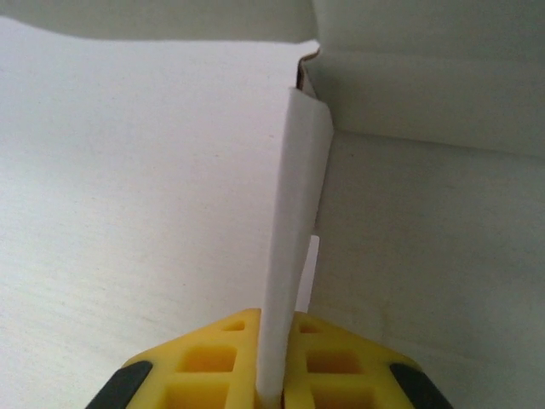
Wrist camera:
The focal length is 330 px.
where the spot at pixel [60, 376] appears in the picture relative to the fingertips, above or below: Below.
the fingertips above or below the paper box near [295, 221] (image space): Below.
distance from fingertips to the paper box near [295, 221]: 5 cm.
